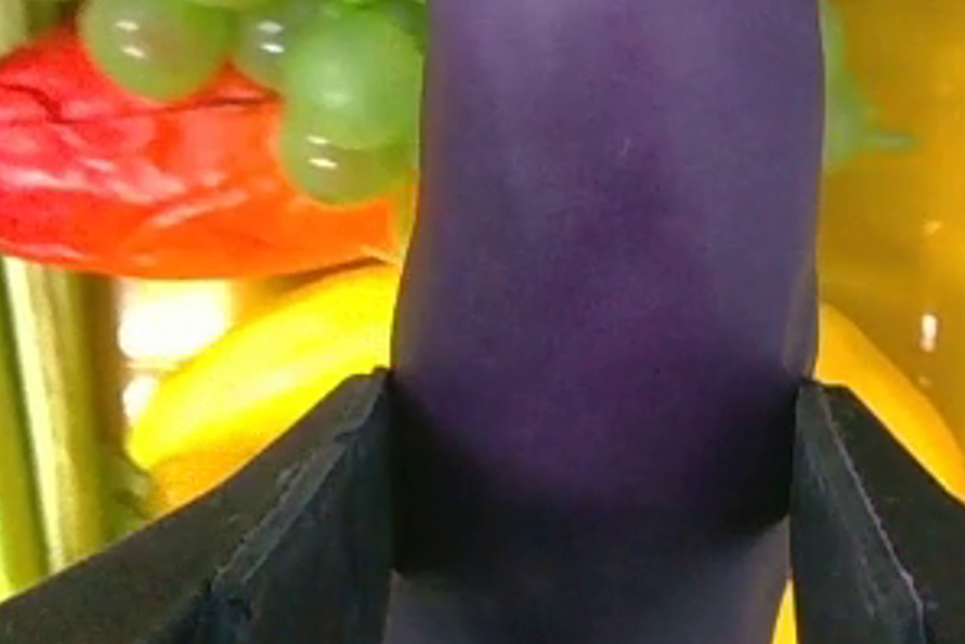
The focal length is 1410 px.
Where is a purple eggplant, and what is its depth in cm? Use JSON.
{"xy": [609, 268], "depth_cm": 12.8}
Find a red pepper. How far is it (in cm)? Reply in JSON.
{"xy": [102, 180], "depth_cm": 21.5}
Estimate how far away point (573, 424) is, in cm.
13.3
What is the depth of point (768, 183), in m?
0.13
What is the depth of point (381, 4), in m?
0.20
